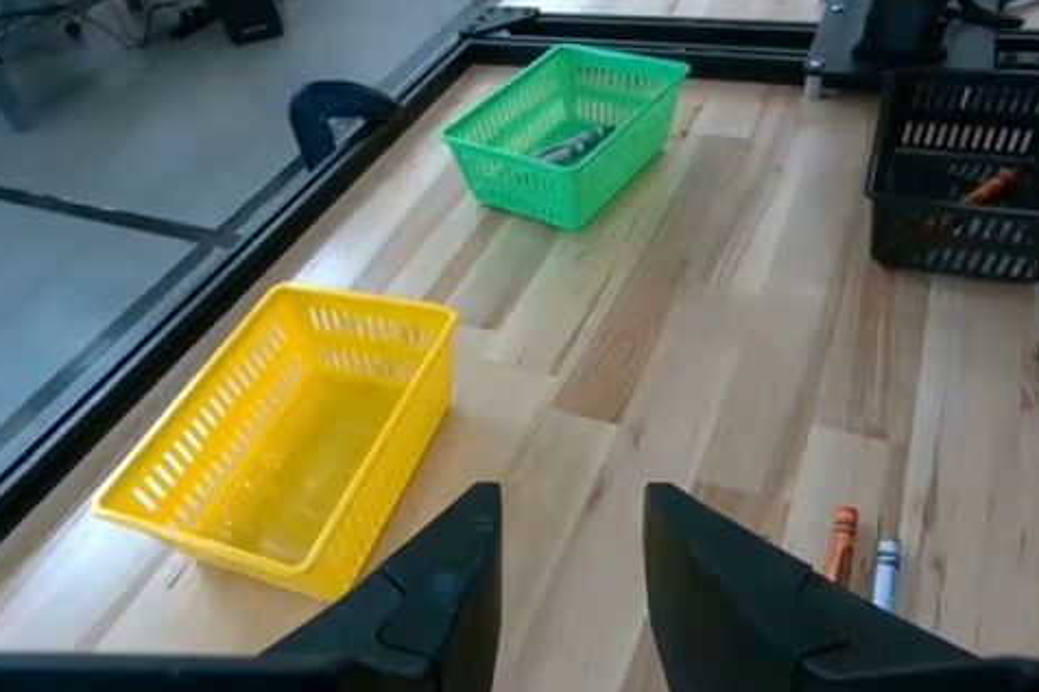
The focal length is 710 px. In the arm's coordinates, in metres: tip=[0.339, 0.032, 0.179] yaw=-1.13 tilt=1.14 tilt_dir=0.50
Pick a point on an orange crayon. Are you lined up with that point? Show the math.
Orange crayon: pixel (848, 518)
Spot straight below the gripper: below the picture
Gap right in the picture ≈ 0.109 m
Gap up in the picture ≈ 0.113 m
Picture right, in the arm's axes = (cos(yaw), sin(yaw)) = (cos(-1.13), sin(-1.13)) = (0.427, -0.904)
Picture up, in the arm's axes = (-sin(yaw), cos(yaw)) = (0.904, 0.427)
Move = gap right · picture right + gap up · picture up = 0.109 · (0.427, -0.904) + 0.113 · (0.904, 0.427) = (0.149, -0.050) m
New position = tip + move = (0.339, 0.032) + (0.149, -0.050) = (0.488, -0.018) m
Distance to move = √(0.149² + (-0.050)²) = 0.157 m
Lined up (within 0.02 m)? 0.157 ≥ 0.02, so no
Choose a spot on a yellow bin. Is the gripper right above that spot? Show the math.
Yellow bin: pixel (260, 479)
Spot straight below the gripper: below the picture
Gap right in the picture ≈ -0.167 m
Gap up in the picture ≈ 0.164 m
Picture right, in the arm's axes = (cos(yaw), sin(yaw)) = (cos(-1.13), sin(-1.13)) = (0.427, -0.904)
Picture up, in the arm's axes = (-sin(yaw), cos(yaw)) = (0.904, 0.427)
Move = gap right · picture right + gap up · picture up = -0.167 · (0.427, -0.904) + 0.164 · (0.904, 0.427) = (0.077, 0.221) m
New position = tip + move = (0.339, 0.032) + (0.077, 0.221) = (0.416, 0.253) m
Distance to move = √(0.077² + 0.221²) = 0.234 m
Lined up (within 0.02 m)? 0.234 ≥ 0.02, so no
